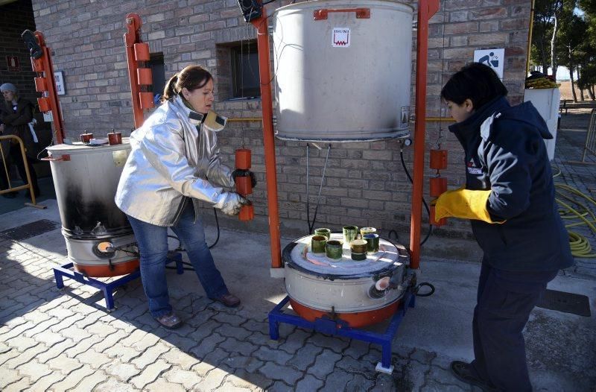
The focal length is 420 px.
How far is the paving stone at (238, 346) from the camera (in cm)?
287.5
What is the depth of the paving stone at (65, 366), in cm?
276.2
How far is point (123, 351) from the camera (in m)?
2.86
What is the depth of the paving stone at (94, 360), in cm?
280.9
